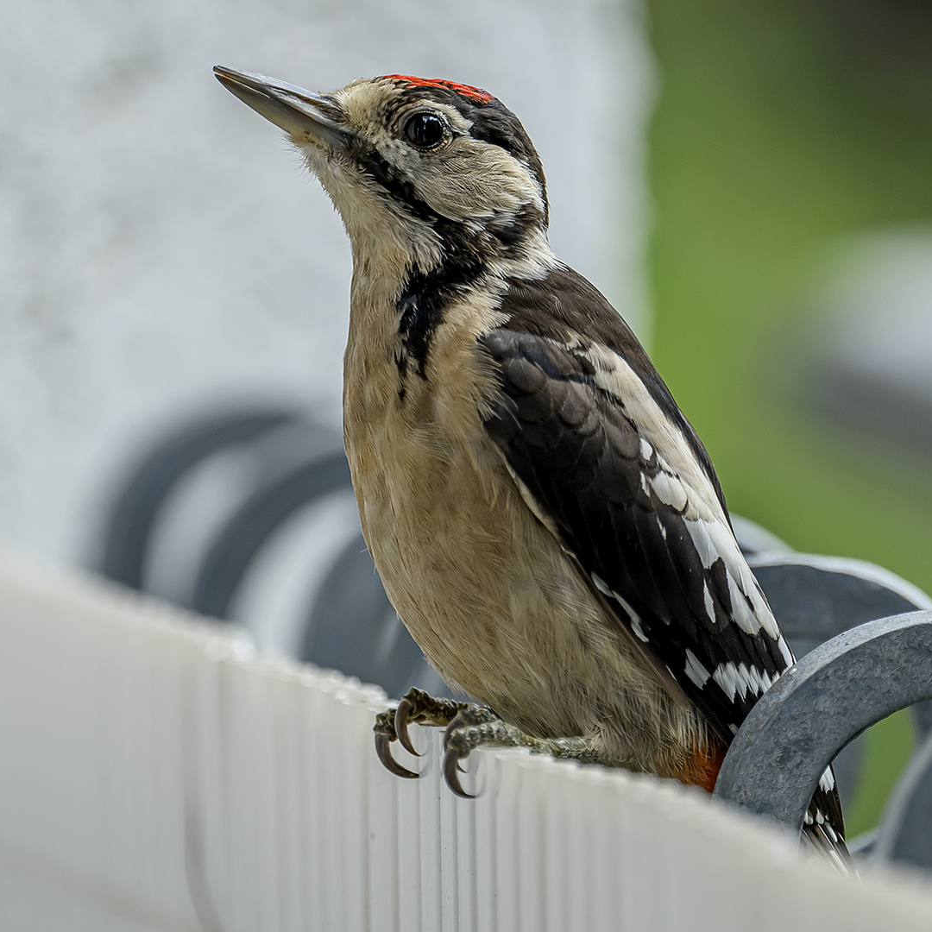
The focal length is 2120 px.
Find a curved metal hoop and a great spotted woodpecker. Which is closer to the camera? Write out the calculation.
Curved metal hoop: pixel (867, 697), depth ≈ 37.1 cm
Great spotted woodpecker: pixel (522, 454), depth ≈ 45.4 cm
Compare the depths: 37.1 < 45.4
Answer: curved metal hoop
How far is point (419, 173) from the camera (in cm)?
48.3
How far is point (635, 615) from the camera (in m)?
0.453
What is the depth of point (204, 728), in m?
0.485
